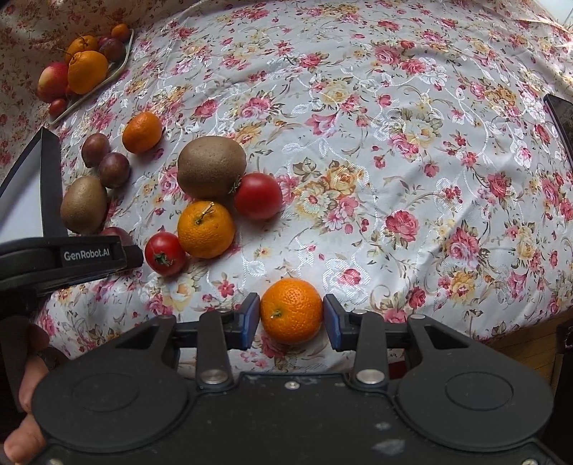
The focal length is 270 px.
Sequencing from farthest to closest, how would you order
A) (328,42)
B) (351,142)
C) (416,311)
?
(328,42) > (351,142) > (416,311)

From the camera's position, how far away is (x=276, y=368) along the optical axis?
0.17 metres

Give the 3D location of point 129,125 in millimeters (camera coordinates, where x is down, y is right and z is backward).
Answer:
(-105, -158, -205)

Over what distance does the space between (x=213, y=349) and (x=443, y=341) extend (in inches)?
2.80

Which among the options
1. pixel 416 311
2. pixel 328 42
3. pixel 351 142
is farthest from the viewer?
pixel 328 42

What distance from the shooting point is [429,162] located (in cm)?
19.2

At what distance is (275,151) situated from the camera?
210 millimetres

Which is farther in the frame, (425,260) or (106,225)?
(106,225)

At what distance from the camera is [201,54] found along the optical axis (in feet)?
0.83

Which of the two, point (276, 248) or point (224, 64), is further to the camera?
point (224, 64)

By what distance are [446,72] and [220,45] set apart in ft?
0.86

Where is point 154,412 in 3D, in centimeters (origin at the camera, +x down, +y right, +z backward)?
(3.6, -2.9, -4.0)

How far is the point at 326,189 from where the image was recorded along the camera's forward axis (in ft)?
0.65

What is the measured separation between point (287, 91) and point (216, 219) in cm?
14.0

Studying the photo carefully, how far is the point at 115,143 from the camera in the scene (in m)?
0.24

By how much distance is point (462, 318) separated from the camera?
0.17 m

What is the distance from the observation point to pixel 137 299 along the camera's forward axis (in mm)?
183

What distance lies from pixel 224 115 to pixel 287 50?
0.332ft

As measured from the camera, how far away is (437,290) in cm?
17.6

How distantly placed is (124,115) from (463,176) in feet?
1.19

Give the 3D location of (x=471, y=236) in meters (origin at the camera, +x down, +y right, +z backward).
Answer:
(0.001, 0.140, -0.178)

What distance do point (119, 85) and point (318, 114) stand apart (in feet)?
0.93
